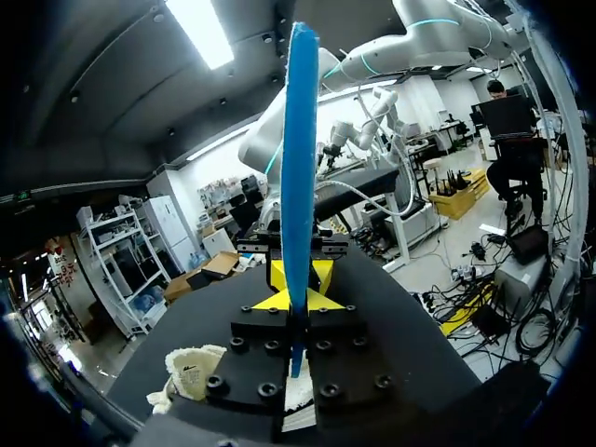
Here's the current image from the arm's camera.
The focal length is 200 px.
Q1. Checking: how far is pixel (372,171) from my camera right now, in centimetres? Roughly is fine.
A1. Roughly 144 cm

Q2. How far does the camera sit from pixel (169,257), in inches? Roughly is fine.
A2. Roughly 130 in

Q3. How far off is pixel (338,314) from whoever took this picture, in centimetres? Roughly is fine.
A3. Roughly 8 cm

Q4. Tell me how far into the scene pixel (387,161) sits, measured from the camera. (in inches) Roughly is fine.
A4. Roughly 64 in

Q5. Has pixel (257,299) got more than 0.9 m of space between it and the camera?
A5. Nope

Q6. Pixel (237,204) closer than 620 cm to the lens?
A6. Yep

